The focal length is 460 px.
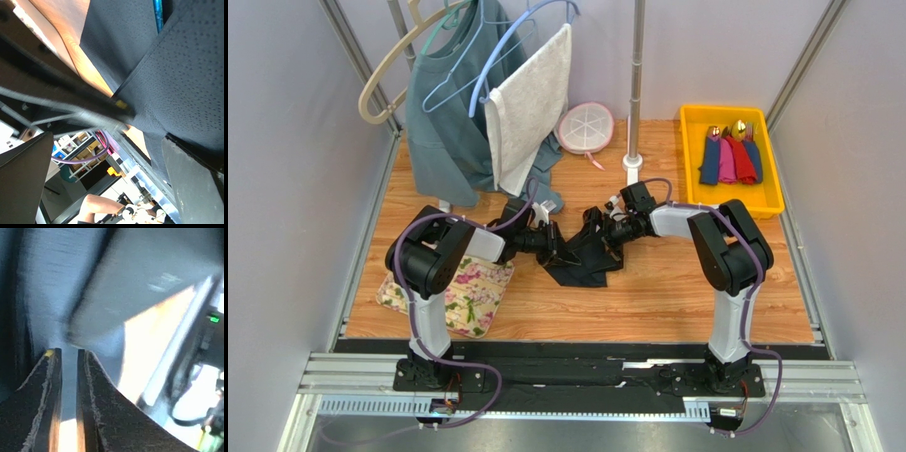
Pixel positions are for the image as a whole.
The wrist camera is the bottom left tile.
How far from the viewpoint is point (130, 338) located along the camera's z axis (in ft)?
0.944

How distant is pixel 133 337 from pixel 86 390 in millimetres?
190

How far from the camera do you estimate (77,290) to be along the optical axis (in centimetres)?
16.0

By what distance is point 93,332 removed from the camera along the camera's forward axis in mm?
173

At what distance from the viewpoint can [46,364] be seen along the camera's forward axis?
4.91 inches

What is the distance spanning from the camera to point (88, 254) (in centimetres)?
15.6

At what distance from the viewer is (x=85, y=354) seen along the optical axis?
13.7 centimetres

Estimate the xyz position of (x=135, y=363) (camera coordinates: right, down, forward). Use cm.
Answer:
(1.6, 1.6, 32.6)

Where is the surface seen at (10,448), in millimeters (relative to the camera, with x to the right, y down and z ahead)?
(-16, 17, 73)

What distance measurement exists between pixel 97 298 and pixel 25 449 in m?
0.100

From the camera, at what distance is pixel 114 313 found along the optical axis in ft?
0.576

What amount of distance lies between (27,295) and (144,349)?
0.206m

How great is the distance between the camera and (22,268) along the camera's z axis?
0.436 ft

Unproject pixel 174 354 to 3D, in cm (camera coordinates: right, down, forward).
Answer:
(6.0, 1.3, 46.0)

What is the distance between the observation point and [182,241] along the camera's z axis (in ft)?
0.580
